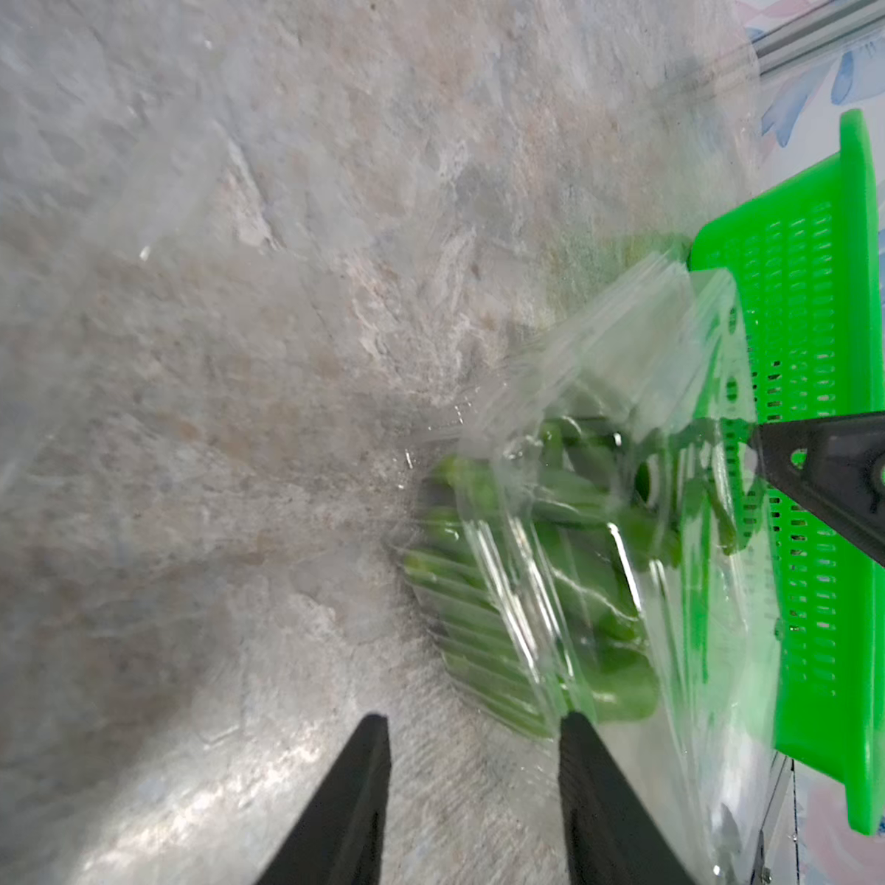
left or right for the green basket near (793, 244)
Easy: right.
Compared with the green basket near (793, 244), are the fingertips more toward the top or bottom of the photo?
The fingertips are closer to the bottom edge than the green basket near (793, 244).
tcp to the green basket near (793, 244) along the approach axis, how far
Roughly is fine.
I'd say 23 cm.
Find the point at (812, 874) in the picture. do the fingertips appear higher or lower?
The fingertips are higher in the picture.
